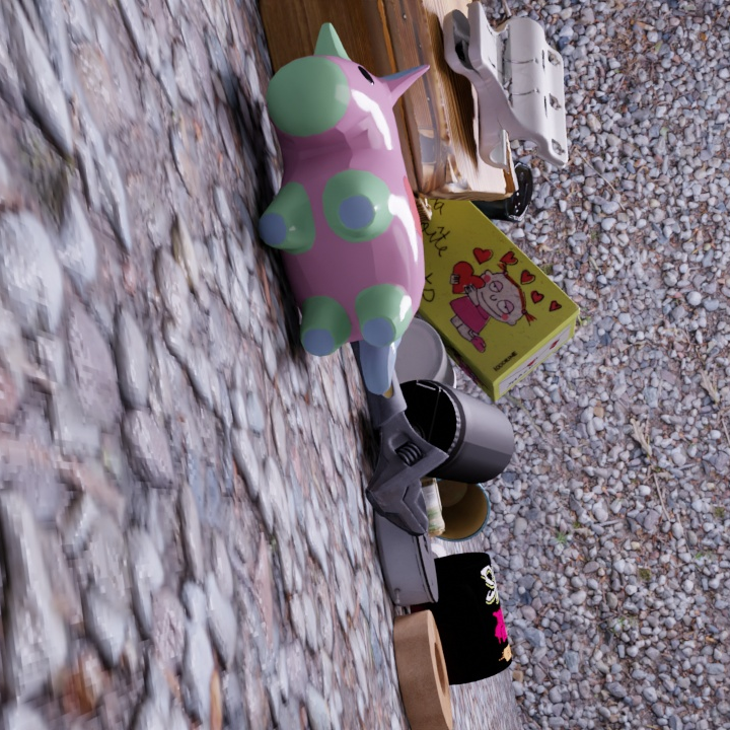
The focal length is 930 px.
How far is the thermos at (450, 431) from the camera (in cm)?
87.0
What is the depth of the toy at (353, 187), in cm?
61.2
